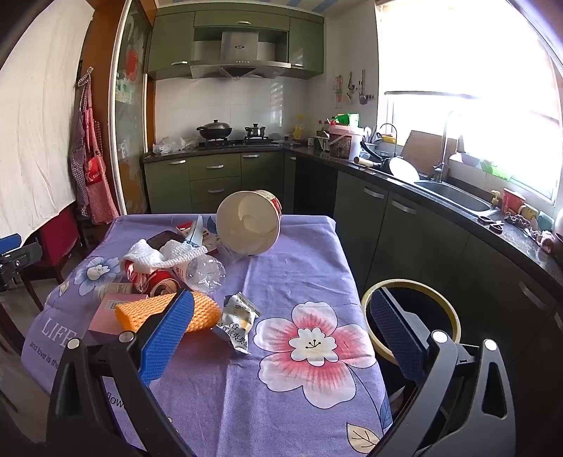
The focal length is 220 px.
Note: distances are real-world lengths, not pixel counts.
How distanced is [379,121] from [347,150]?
581mm

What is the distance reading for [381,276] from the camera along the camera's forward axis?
92.5 centimetres

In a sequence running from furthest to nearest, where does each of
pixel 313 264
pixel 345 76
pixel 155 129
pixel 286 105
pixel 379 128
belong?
1. pixel 286 105
2. pixel 155 129
3. pixel 345 76
4. pixel 379 128
5. pixel 313 264

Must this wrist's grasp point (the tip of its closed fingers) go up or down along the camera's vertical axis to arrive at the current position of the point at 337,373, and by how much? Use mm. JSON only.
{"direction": "down", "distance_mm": 134}

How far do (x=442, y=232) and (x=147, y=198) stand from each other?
2118 millimetres

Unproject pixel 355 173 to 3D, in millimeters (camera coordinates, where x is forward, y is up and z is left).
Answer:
(1003, 289, -378)

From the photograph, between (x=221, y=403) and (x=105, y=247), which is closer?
(x=221, y=403)

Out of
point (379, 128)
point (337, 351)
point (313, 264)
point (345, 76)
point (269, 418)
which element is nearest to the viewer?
point (269, 418)

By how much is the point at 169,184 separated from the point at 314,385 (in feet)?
6.17

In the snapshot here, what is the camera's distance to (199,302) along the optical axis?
0.27 metres

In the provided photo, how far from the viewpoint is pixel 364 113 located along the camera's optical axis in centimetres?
152.6

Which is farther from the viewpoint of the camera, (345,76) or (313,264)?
(345,76)

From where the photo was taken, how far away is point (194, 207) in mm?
1847

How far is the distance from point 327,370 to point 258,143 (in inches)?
78.08

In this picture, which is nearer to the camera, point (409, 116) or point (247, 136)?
point (409, 116)

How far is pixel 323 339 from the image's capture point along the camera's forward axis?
0.864 ft

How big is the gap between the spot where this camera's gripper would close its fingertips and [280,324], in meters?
0.18

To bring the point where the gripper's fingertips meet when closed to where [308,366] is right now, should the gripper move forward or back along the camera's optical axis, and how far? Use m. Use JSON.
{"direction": "forward", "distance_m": 0.096}

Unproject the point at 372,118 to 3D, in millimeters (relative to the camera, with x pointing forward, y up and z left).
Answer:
(1465, 920, -747)

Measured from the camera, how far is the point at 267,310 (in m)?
0.31

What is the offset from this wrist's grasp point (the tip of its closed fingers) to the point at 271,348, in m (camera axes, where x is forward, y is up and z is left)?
(0.121, -0.113, 0.012)

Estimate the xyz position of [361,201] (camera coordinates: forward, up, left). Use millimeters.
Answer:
(998, 146, -401)

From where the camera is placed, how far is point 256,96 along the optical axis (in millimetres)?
2024

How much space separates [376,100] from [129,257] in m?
1.83

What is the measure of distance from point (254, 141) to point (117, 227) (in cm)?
172.2

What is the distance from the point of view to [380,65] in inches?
46.70

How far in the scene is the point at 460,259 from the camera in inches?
20.22
